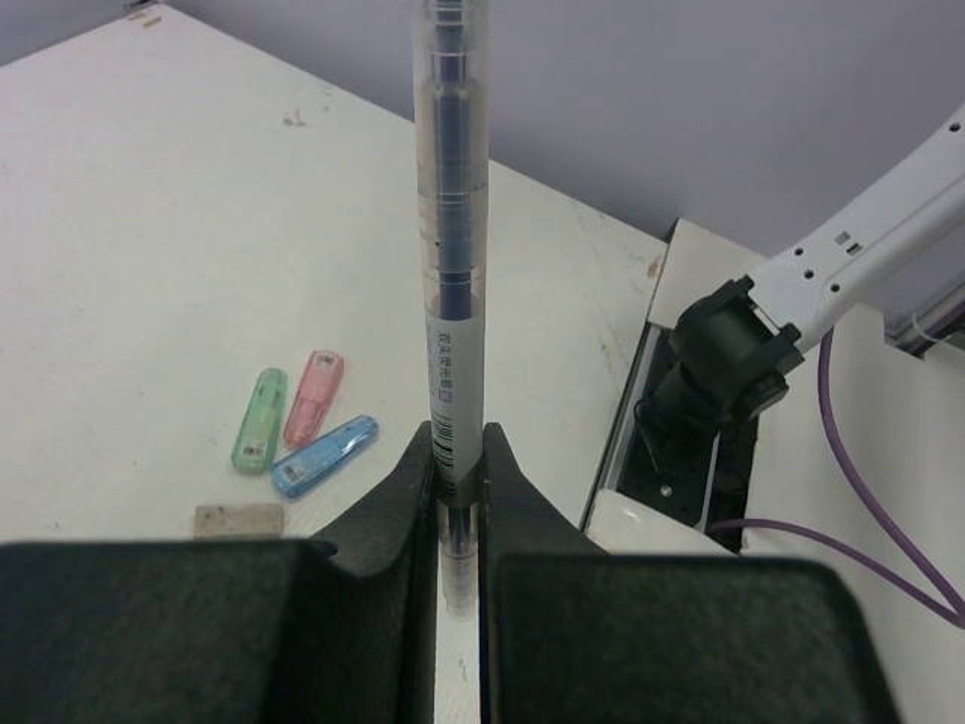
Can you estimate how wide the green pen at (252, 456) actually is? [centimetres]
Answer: 2.5 centimetres
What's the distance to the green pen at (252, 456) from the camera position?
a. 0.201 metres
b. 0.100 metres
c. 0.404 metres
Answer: c
